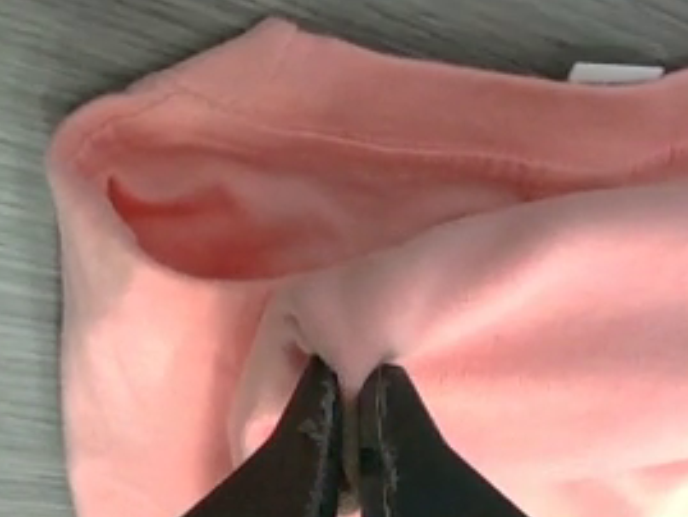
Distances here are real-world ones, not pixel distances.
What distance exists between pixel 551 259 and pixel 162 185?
7.8cm

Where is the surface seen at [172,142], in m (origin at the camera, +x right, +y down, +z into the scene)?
(-0.034, -0.023, 0.199)

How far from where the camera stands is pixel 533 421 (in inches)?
7.06

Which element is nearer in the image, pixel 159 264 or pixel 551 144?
pixel 159 264

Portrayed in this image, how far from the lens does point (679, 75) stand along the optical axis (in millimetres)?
233

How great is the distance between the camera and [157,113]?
0.640ft

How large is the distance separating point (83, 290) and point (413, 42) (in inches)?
3.33

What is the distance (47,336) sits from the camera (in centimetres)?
21.8

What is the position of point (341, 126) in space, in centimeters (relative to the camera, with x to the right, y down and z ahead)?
(0.0, -2.7, 20.8)

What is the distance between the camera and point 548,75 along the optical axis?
22.6 cm

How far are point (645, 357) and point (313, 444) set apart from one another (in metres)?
0.101

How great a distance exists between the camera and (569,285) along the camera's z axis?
172 millimetres

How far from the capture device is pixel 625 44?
0.750 ft

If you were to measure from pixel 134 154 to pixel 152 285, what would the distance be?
0.026 meters

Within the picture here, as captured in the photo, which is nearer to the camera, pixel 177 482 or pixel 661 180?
pixel 177 482

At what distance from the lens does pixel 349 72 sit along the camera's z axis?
8.08 inches

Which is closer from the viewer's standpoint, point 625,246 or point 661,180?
point 625,246

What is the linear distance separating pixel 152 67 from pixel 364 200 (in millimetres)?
51

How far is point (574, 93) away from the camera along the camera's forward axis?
22.4cm

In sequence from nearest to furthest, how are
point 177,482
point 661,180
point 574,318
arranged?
point 574,318 < point 177,482 < point 661,180

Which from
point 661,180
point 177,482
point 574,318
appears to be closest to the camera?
point 574,318

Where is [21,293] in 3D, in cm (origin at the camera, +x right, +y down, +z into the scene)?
(-6.7, 0.7, 21.1)

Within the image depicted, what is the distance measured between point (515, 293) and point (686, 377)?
0.165 ft
